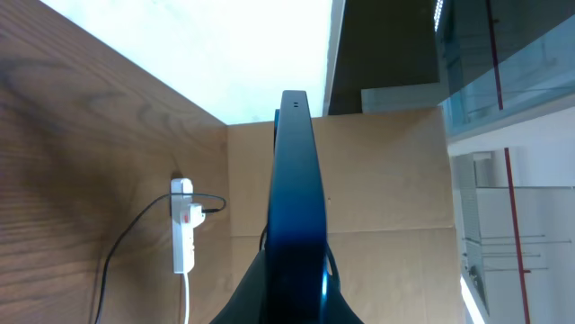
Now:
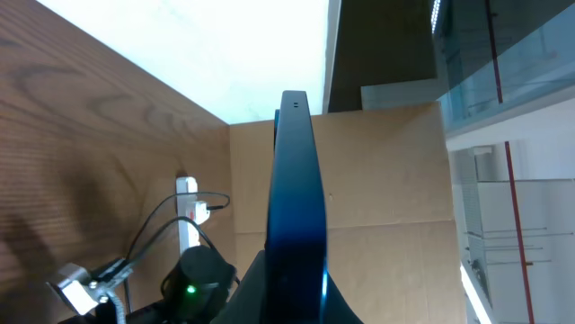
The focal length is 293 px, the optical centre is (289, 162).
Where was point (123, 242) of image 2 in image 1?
[112, 246]
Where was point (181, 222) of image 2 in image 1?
[175, 225]
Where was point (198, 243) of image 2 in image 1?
[192, 246]
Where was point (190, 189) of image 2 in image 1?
[186, 190]
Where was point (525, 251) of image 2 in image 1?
[523, 258]
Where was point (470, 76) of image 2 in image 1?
[471, 82]
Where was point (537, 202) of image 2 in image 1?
[536, 209]
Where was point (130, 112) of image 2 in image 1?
[124, 111]
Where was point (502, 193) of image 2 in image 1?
[501, 199]
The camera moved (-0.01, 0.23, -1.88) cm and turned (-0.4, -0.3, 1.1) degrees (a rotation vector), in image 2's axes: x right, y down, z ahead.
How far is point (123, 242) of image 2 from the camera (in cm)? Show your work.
Match in image 1: (112, 246)
Lens distortion: small
With the camera's turn undone = (112, 246) rotated by (0.4, 0.3, -1.1) degrees = (116, 247)
Parallax in x = 116 - 123 = -7 px, too small to triangulate
Estimated depth ≈ 47.2 cm
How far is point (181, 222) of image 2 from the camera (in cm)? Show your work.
Match in image 1: (175, 225)
Lens distortion: small
With the camera's turn undone = (175, 225) rotated by (0.4, 0.3, -1.1) degrees = (178, 225)
Parallax in x = 178 - 181 = -3 px, too small to triangulate
Estimated depth ≈ 65.7 cm
